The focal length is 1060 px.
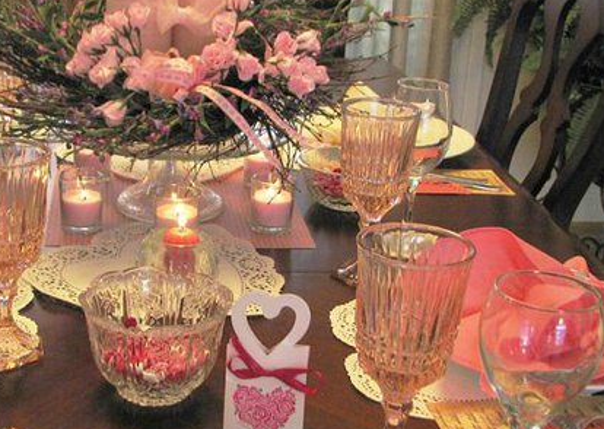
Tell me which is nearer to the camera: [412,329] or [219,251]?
[412,329]

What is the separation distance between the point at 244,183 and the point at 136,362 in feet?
2.07

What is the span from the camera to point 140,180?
152cm

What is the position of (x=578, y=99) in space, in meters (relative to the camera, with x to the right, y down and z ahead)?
(0.86, -0.36, 3.39)

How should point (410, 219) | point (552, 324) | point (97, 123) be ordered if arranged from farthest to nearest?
point (410, 219) → point (97, 123) → point (552, 324)

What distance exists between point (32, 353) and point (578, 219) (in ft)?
10.4

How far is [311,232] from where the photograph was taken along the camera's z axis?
1.38 meters

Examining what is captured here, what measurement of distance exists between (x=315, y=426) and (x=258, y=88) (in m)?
0.43

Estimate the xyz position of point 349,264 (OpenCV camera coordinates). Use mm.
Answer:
(56, 59, 1255)

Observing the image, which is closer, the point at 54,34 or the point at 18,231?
the point at 18,231

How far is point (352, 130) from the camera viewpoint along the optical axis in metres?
1.13

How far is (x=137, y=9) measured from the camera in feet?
3.78

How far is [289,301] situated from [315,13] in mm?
597

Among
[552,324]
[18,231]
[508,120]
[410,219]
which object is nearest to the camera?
[552,324]

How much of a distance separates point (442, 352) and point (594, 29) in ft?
3.57

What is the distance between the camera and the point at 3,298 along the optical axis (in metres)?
1.00

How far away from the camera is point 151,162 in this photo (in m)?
1.44

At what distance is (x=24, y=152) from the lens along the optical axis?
1022mm

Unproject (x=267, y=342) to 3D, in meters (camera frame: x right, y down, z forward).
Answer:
(-0.03, 0.13, 1.05)

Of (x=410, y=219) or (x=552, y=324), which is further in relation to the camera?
(x=410, y=219)

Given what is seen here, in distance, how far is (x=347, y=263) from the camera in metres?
1.27

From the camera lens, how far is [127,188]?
57.2 inches

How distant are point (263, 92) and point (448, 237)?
42 centimetres
